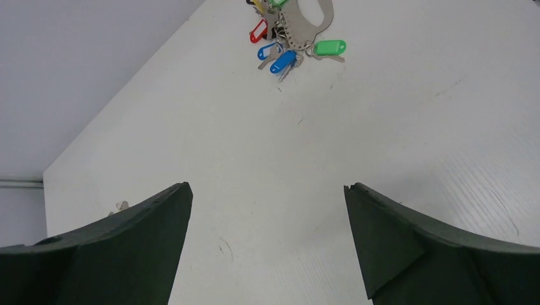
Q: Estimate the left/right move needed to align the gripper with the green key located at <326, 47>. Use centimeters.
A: Looks like 8 centimeters right.
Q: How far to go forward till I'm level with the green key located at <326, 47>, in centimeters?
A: 30 centimeters in the pointing direction.
